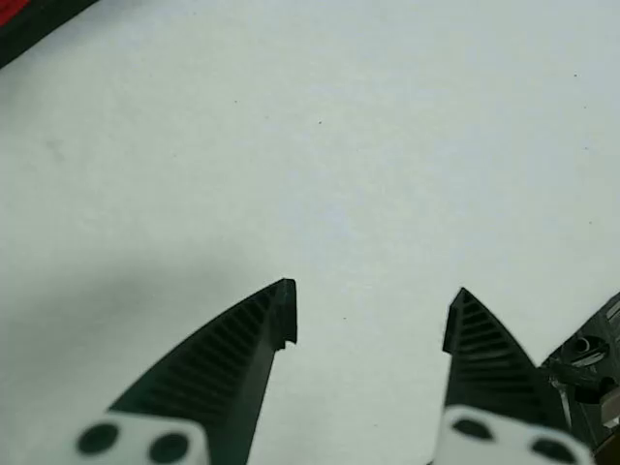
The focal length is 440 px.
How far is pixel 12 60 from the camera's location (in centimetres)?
14.3

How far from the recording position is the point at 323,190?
18.8 cm

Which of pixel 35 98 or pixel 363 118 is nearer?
pixel 35 98

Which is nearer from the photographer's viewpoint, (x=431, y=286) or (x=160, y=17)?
(x=160, y=17)

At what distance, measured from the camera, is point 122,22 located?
0.519ft

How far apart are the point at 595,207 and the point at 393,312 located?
14.2 centimetres

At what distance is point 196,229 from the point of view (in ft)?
0.551

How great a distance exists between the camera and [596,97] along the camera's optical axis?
0.250 metres

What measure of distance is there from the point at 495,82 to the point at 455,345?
0.170 metres

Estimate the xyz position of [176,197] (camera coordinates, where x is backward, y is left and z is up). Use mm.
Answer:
(-166, 54, 14)

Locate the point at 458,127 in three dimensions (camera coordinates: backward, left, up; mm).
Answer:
(-214, -69, 52)

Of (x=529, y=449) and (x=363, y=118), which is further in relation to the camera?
(x=363, y=118)

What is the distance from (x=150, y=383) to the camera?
8.8cm

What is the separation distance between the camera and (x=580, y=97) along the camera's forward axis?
24.5 cm

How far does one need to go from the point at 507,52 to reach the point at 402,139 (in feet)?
0.261

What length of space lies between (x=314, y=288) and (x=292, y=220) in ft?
0.100

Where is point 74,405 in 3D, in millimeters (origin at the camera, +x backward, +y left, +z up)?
(-153, 85, -60)

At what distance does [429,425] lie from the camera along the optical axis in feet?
0.681

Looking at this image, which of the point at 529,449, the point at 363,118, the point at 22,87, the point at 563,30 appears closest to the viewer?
the point at 529,449

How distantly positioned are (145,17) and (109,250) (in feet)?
0.283

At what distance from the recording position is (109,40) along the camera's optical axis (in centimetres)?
15.7

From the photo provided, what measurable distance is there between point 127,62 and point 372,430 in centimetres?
18.1

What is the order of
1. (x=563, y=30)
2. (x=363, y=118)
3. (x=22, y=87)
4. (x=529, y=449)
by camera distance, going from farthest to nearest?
(x=563, y=30)
(x=363, y=118)
(x=22, y=87)
(x=529, y=449)
